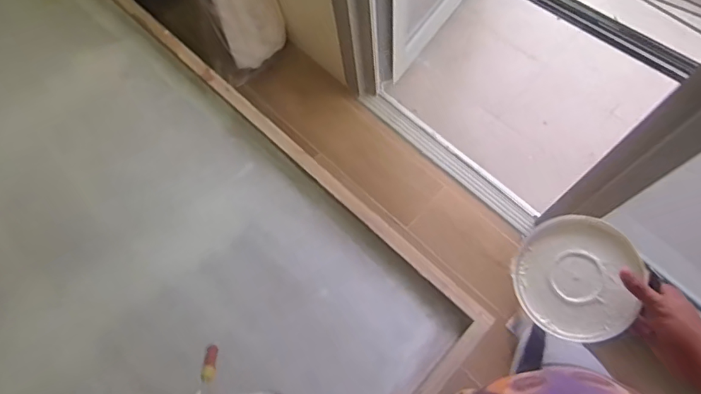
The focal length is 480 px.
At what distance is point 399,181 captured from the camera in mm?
1678

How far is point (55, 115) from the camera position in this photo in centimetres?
140.9

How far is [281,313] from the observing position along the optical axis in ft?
3.917

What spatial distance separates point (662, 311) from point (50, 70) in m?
1.622

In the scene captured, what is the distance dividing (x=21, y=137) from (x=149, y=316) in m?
0.633

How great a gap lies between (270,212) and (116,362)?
51.7cm

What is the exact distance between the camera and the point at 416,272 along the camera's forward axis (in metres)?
1.151

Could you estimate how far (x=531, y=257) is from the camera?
70.8 centimetres

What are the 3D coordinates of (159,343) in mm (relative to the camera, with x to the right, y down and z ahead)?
(-459, 353, 1231)

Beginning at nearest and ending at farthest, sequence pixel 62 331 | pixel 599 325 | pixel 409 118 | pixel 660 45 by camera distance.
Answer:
pixel 599 325 < pixel 62 331 < pixel 409 118 < pixel 660 45

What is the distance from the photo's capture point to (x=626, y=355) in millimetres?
1297

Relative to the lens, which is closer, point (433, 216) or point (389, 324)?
point (389, 324)

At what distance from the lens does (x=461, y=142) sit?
182.0cm

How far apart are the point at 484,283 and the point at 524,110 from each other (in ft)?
2.271

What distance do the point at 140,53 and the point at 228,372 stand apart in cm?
92.3

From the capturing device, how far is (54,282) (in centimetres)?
131.7

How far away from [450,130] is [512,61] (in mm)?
417

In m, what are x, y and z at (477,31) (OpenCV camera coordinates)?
(0.529, -0.690, 1.922)

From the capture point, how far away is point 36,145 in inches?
54.61

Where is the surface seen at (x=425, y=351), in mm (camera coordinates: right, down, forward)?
(178, 358, 1126)

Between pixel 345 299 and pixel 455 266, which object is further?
pixel 455 266

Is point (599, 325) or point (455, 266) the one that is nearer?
point (599, 325)

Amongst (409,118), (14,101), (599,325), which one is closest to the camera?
(599,325)
